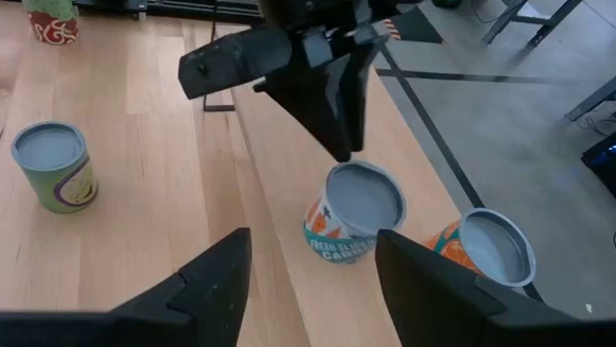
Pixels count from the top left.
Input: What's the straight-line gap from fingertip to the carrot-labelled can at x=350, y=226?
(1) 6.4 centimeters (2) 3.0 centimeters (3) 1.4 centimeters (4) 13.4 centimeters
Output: (4)
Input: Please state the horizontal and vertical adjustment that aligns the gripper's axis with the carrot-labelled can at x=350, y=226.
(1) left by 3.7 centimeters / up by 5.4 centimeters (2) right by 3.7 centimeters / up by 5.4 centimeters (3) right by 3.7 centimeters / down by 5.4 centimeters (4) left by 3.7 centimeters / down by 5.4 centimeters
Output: (3)
